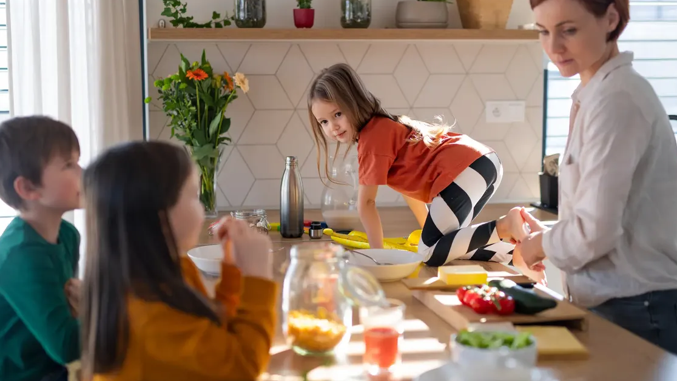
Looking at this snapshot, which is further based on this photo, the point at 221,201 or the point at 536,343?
the point at 221,201

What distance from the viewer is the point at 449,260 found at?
193 centimetres

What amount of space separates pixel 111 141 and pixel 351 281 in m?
1.52

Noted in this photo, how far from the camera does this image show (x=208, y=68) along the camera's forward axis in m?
2.72

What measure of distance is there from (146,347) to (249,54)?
204 cm

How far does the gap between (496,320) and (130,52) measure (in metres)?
2.11

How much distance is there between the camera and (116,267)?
106 cm

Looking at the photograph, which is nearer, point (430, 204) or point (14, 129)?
point (14, 129)

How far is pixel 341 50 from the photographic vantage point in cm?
296

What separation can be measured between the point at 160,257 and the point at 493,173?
1528mm

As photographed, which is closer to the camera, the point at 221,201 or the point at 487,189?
the point at 487,189

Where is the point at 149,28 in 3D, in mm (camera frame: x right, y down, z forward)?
(-696, -596, 2672)

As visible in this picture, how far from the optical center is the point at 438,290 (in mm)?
1518

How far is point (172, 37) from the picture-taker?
267cm

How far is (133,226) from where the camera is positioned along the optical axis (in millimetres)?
1059

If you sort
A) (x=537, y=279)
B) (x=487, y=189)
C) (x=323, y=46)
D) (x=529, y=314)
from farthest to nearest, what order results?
1. (x=323, y=46)
2. (x=487, y=189)
3. (x=537, y=279)
4. (x=529, y=314)

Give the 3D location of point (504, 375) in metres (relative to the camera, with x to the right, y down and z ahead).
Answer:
(0.20, 0.22, 0.85)

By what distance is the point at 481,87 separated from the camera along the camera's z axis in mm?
3057

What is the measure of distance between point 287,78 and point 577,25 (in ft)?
5.57

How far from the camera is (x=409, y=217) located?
2821 millimetres

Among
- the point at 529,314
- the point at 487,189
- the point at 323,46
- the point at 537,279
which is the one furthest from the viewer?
the point at 323,46

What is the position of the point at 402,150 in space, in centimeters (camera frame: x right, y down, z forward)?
(21, -13, 241)

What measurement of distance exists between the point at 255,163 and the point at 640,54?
1.72m
